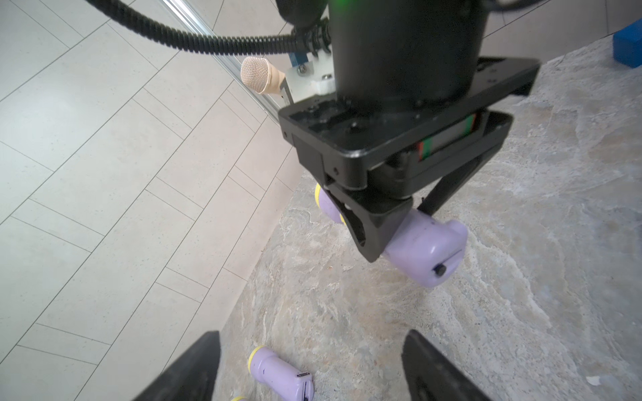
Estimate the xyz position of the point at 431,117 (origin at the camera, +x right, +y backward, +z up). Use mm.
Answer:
(43, -80, 31)

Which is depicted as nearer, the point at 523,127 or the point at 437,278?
the point at 437,278

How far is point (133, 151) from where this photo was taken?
0.51m

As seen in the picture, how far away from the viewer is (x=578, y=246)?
0.639 feet

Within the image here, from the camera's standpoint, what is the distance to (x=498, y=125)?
0.10 m

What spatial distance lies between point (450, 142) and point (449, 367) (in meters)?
0.08

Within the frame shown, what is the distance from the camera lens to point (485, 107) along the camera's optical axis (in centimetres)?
9.2

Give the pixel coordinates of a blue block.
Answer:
[626, 45]

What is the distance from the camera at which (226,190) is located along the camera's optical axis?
62.7 cm

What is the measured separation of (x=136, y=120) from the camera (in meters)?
0.51

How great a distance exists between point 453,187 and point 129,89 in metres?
0.67

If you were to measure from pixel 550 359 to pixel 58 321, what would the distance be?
72.6 cm

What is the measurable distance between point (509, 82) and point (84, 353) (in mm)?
716

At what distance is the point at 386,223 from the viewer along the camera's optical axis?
0.10 m

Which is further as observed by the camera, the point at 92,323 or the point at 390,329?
the point at 92,323

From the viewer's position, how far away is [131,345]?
19.26 inches

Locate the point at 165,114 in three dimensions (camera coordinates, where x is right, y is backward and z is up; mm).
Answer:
(-359, -547, 219)

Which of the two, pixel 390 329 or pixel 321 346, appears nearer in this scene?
pixel 390 329
